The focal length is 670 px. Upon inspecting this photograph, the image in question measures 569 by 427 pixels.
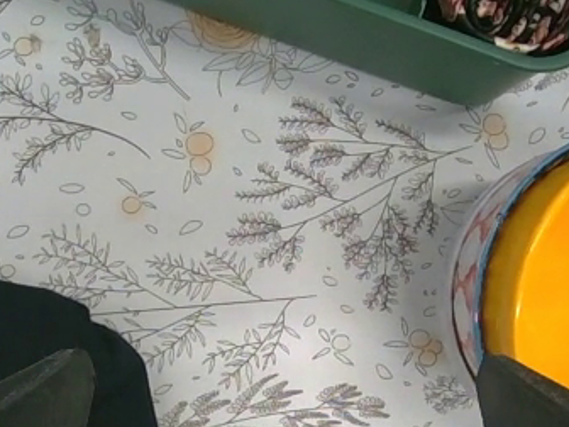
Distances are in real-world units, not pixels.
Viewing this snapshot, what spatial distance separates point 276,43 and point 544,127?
0.436ft

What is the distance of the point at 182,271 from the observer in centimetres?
30.9

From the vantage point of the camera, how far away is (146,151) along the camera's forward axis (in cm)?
31.5

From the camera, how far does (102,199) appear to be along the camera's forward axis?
1.024ft

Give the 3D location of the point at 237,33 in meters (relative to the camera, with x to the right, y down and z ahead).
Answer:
(-0.022, -0.084, 0.323)

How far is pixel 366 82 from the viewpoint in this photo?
321mm

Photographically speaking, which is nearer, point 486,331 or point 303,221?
point 486,331

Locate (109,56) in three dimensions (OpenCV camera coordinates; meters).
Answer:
(-0.082, -0.073, 0.320)

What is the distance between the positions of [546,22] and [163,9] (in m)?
0.17

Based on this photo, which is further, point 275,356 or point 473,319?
point 275,356

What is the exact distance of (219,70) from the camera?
32.0 centimetres

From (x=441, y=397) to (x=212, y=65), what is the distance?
0.619ft

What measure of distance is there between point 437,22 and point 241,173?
11.0 cm

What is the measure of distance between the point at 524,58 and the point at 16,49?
226mm

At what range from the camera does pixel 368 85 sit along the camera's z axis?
32.1 centimetres

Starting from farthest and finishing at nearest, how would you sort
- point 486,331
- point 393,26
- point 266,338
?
point 266,338, point 393,26, point 486,331

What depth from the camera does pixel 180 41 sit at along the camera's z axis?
32.2cm

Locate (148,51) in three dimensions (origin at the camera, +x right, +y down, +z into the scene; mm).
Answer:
(-64, -75, 321)

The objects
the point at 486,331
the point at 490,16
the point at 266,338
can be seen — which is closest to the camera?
the point at 486,331

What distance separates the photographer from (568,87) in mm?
322

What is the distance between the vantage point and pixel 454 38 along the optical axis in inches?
9.29

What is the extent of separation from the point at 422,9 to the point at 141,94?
139 mm
